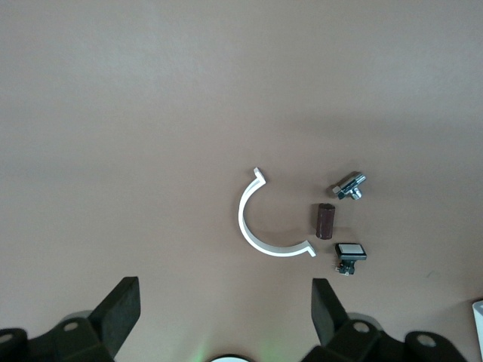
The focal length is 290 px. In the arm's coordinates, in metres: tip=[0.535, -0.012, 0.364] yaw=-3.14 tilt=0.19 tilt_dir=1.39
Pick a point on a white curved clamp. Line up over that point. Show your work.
White curved clamp: at (304, 246)
Spot straight below the gripper: (245, 162)
Gap right in the image ≈ 0.110 m
Gap up in the image ≈ -0.162 m
Image right, in the arm's axes = (cos(yaw), sin(yaw)) = (cos(-3.14), sin(-3.14)) = (-1.000, -0.002)
Image up, in the arm's axes = (-sin(yaw), cos(yaw)) = (0.002, -1.000)
Move = gap right × image right + gap up × image up = 0.110 × (-1.000, -0.002) + (-0.162) × (0.002, -1.000) = (-0.110, 0.162) m
New position = tip + move = (0.535, -0.012) + (-0.110, 0.162) = (0.425, 0.150) m
Distance to move = √((-0.110)² + 0.162²) = 0.196 m
Lined up to begin with (within 0.02 m)? 0.196 ≥ 0.02, so no
